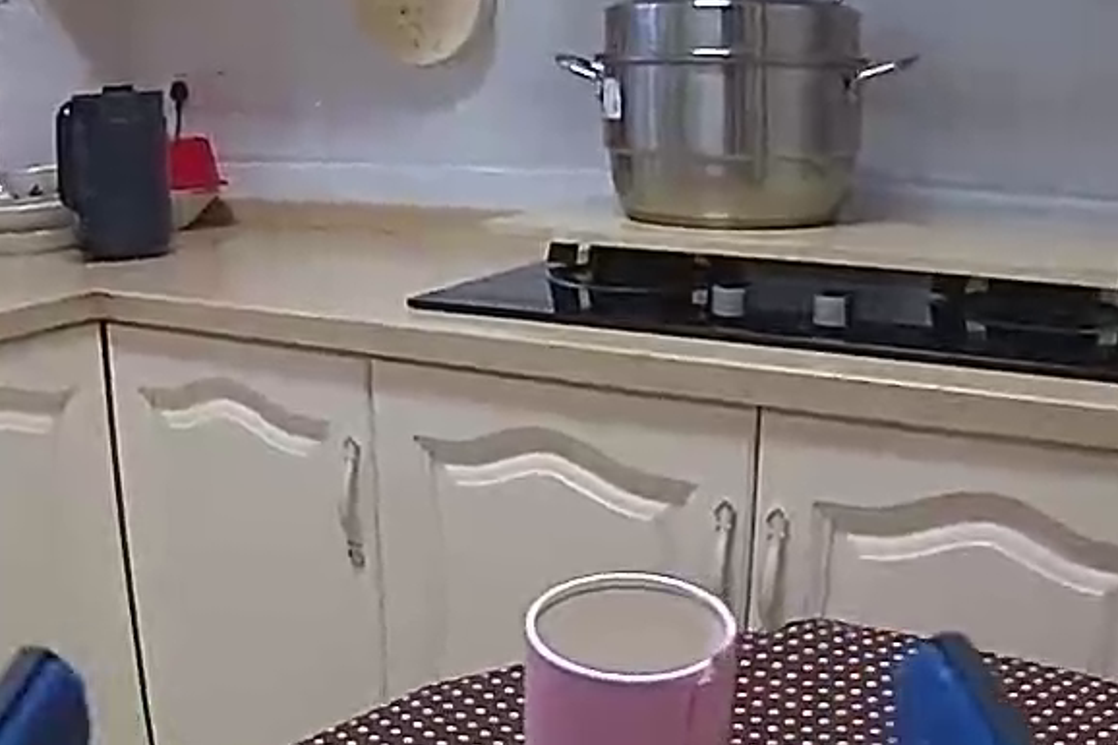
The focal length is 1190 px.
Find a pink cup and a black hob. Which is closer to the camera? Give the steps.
Pink cup: pixel (610, 728), depth ≈ 41.7 cm
Black hob: pixel (1115, 335), depth ≈ 102.2 cm
Compare the depths: 41.7 < 102.2
Closer to the camera: pink cup
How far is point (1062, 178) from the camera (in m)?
1.315
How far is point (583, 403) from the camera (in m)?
1.068
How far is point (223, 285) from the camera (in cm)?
138.4
